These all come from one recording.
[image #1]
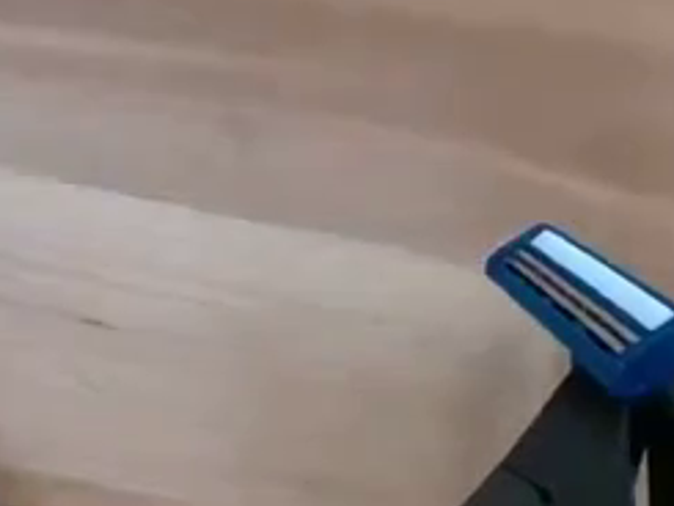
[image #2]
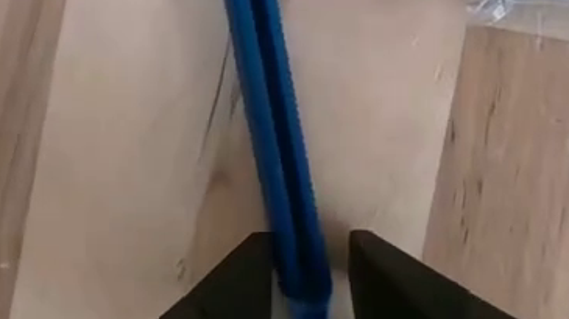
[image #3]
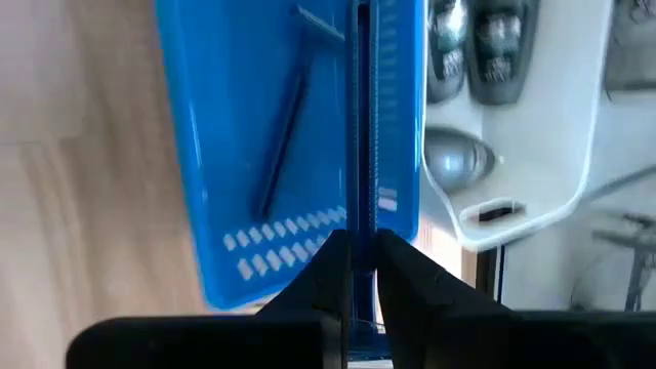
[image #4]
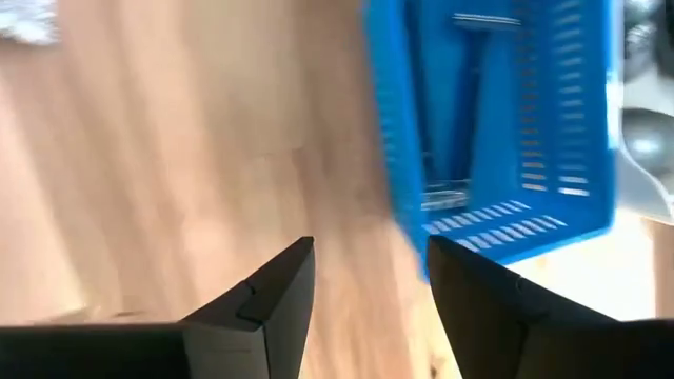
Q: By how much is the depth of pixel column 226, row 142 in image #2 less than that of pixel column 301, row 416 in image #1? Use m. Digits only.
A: 0.041
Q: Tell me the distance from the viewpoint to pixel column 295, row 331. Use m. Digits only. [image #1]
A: 0.147
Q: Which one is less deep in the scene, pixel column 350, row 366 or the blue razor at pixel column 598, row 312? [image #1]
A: blue razor at pixel column 598, row 312
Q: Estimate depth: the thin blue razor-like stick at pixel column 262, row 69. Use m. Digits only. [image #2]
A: 0.101
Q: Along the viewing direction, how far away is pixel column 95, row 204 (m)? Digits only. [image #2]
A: 0.107
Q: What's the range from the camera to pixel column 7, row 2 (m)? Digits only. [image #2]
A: 0.106
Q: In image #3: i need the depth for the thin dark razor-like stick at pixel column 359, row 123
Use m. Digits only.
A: 0.098
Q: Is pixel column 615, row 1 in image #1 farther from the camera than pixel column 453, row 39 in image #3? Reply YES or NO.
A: NO
